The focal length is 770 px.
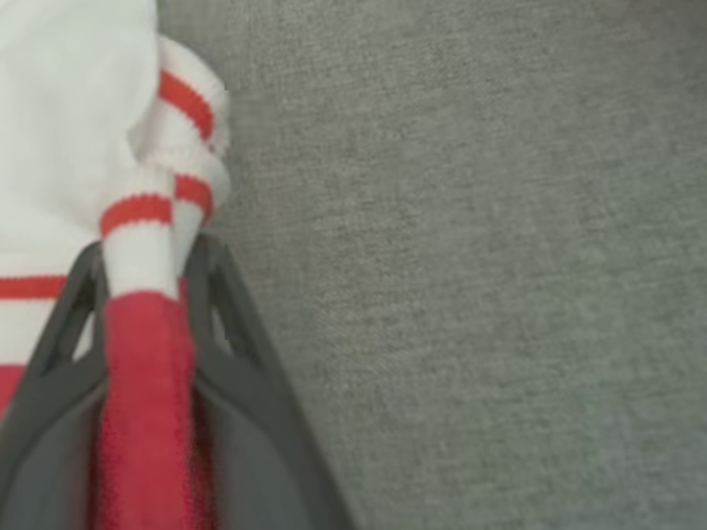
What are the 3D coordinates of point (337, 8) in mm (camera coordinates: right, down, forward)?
(-3, -65, 199)

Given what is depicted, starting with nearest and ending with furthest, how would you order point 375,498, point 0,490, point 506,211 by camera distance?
point 0,490, point 375,498, point 506,211

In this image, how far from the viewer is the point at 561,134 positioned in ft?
0.573

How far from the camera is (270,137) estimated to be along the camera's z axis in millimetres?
176

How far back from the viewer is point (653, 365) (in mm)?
149

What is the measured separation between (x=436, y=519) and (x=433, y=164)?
7.1cm

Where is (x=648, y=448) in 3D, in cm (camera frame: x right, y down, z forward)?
(4.5, 2.9, 14.2)

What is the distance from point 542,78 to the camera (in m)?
0.183

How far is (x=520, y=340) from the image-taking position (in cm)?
15.1

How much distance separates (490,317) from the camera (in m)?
0.154

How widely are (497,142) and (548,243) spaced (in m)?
0.026

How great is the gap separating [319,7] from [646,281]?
100 millimetres

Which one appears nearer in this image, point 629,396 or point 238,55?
point 629,396

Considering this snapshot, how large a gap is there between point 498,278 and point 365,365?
30mm

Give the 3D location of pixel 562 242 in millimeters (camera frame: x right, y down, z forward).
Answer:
(38, -5, 161)

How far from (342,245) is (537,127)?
0.049 m

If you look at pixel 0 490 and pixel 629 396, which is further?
pixel 629 396

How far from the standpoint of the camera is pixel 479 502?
138mm

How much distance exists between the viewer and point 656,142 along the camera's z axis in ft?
0.567

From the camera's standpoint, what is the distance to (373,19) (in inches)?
7.74

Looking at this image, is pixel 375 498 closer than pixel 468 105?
Yes

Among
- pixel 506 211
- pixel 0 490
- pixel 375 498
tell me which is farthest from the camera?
pixel 506 211
